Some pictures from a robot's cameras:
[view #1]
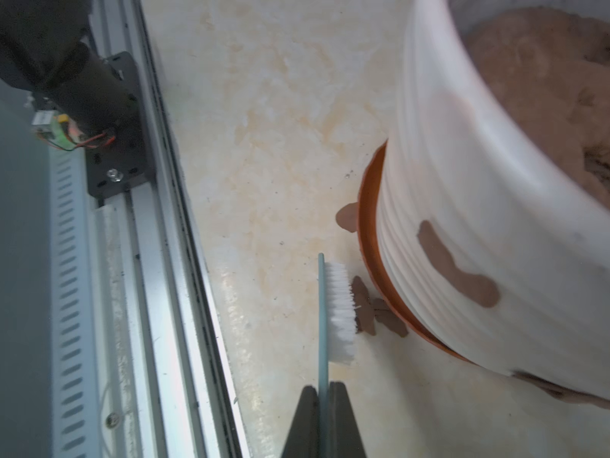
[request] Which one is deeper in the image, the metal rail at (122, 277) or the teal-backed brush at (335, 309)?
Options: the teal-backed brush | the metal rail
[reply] the metal rail
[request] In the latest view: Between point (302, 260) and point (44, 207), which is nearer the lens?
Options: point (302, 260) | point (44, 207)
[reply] point (302, 260)
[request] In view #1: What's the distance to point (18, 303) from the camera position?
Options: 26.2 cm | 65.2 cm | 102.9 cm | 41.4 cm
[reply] 26.2 cm
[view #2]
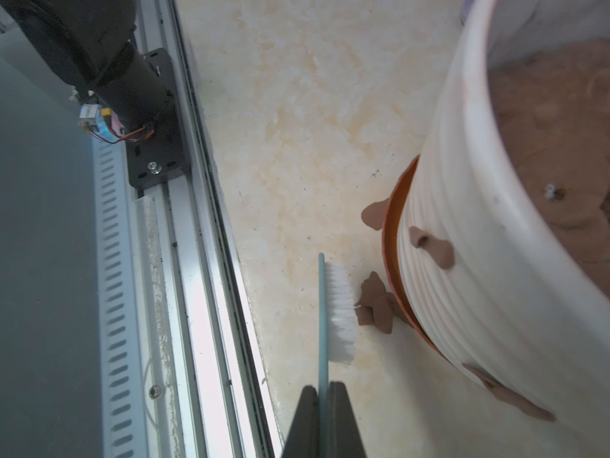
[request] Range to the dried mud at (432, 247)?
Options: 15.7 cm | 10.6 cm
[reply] 10.6 cm
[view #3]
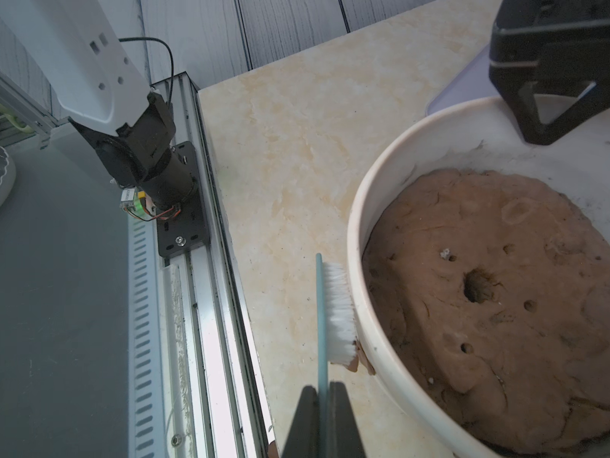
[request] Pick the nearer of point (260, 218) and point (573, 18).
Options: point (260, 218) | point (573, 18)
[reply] point (573, 18)
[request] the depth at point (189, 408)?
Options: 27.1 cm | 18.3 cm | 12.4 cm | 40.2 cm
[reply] 27.1 cm
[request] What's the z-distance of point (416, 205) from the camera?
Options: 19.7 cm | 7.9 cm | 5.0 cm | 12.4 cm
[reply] 19.7 cm
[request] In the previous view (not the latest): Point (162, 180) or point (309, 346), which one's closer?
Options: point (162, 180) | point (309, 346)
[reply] point (309, 346)
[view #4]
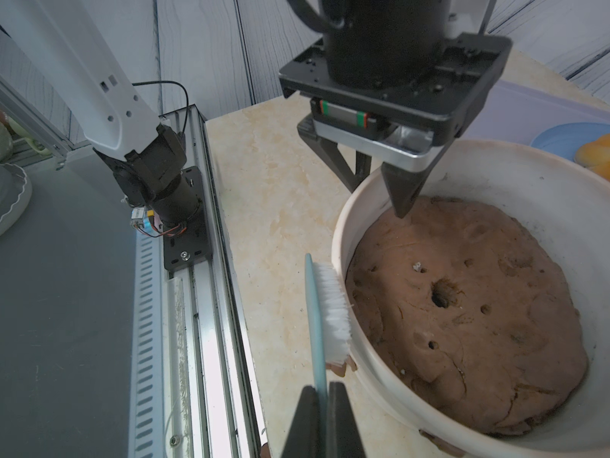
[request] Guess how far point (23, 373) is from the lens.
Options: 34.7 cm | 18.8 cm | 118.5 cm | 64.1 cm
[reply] 34.7 cm
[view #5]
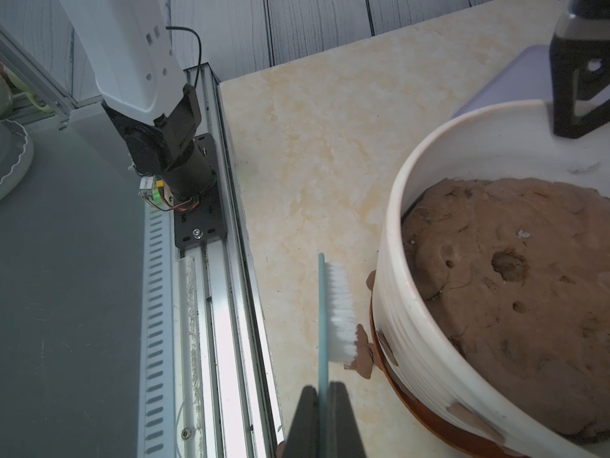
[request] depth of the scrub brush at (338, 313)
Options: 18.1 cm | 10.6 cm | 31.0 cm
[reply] 10.6 cm
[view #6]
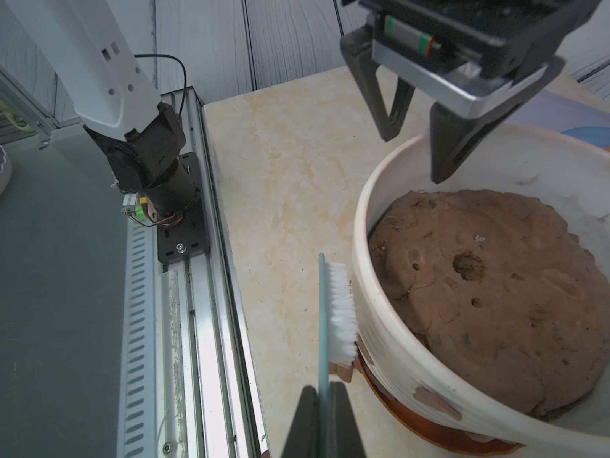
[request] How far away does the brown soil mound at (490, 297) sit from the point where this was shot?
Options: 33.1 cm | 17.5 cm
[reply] 17.5 cm
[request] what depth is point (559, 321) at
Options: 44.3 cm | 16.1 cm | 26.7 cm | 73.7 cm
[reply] 16.1 cm
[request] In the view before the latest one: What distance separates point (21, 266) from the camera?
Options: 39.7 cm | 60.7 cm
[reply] 39.7 cm
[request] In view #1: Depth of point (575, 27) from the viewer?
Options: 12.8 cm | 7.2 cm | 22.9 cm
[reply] 12.8 cm
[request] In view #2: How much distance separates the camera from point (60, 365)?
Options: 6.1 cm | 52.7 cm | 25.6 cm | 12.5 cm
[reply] 25.6 cm
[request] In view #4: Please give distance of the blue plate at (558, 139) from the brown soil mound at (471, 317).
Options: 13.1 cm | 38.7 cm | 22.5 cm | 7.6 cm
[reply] 38.7 cm
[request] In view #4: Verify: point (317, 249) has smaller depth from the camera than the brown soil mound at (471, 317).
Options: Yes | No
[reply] No
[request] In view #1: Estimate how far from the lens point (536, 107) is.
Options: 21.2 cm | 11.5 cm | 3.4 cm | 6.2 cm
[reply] 11.5 cm
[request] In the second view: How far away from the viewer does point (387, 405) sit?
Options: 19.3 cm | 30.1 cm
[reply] 19.3 cm
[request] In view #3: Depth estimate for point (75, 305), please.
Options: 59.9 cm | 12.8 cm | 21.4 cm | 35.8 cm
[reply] 35.8 cm
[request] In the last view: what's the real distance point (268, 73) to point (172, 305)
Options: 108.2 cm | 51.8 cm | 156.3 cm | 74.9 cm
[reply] 51.8 cm
